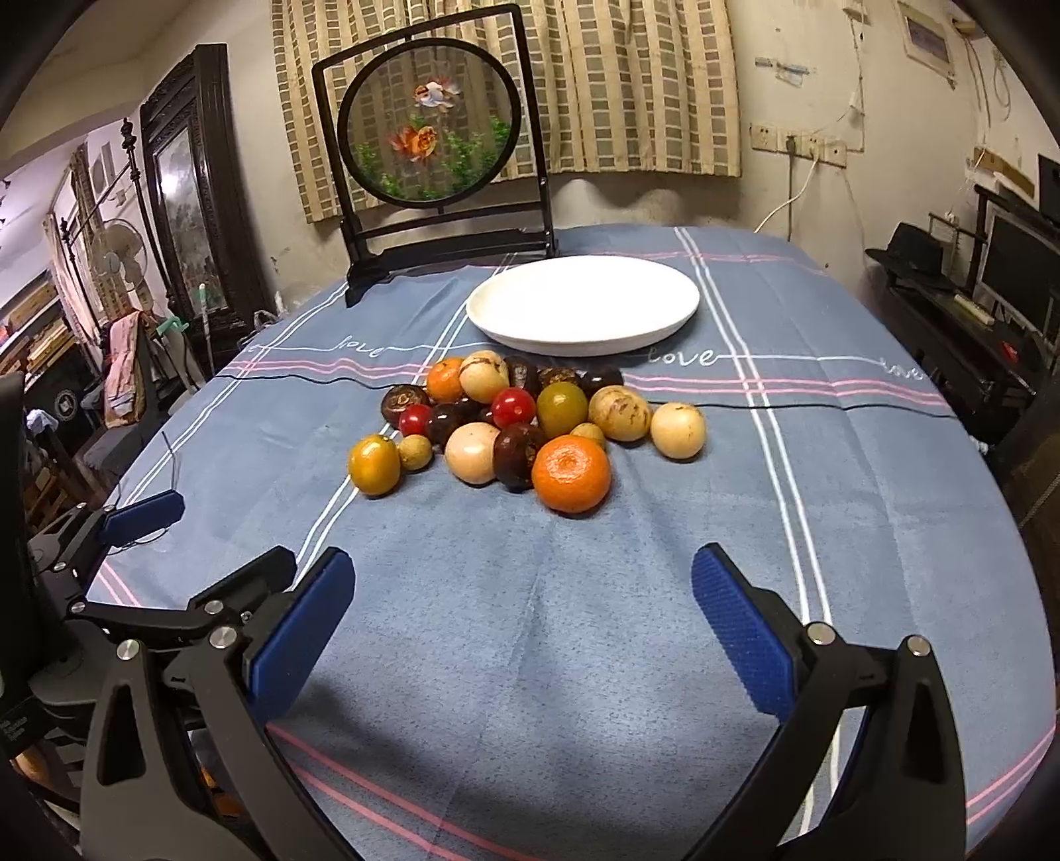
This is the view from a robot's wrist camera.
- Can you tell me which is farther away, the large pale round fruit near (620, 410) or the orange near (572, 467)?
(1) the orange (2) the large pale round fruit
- (2) the large pale round fruit
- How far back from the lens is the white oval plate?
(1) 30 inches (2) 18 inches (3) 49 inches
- (2) 18 inches
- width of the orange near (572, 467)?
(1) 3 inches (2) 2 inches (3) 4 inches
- (2) 2 inches
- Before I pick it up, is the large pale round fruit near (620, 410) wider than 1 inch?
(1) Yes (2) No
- (1) Yes
